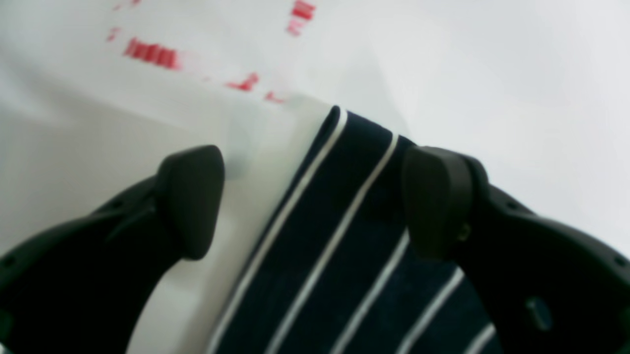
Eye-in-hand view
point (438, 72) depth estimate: 114 millimeters
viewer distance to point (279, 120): 116 millimeters
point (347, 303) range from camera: 120 millimeters
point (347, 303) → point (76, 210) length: 125 millimeters
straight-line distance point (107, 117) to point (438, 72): 144 millimeters
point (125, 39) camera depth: 113 millimeters
